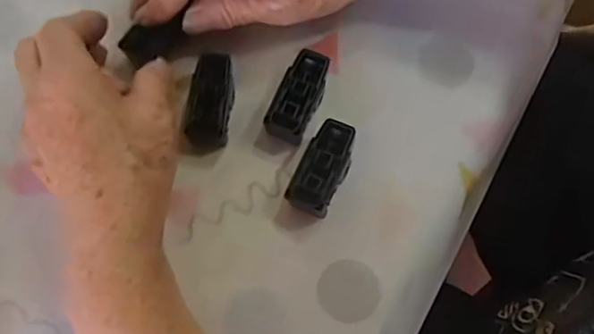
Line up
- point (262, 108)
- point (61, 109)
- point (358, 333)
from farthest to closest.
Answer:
1. point (262, 108)
2. point (358, 333)
3. point (61, 109)

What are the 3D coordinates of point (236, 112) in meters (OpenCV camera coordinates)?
(-0.035, -0.032, 0.334)

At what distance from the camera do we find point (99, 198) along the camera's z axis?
25.2cm

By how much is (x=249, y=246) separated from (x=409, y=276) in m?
0.087

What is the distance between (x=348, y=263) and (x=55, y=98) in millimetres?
167

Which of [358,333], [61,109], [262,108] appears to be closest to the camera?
[61,109]

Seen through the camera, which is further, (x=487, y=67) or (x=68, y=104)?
(x=487, y=67)

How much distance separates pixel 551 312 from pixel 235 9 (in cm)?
25.3

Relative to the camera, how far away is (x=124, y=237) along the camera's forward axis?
0.807ft

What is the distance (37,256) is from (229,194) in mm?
107

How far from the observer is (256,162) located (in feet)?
1.061

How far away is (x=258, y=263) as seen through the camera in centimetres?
30.6

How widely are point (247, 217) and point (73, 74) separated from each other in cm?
11.5

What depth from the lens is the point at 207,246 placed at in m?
0.307

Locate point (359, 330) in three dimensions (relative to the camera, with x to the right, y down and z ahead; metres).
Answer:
(0.032, 0.084, 0.292)

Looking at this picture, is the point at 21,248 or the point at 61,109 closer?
the point at 61,109

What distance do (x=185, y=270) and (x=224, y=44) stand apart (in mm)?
136

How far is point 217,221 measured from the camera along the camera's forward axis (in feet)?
1.025

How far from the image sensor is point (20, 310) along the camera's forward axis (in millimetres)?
297

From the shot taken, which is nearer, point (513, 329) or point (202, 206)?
point (202, 206)

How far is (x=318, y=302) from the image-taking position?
0.973 feet

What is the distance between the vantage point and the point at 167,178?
0.273 meters

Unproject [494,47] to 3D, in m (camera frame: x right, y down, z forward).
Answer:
(0.117, -0.071, 0.340)
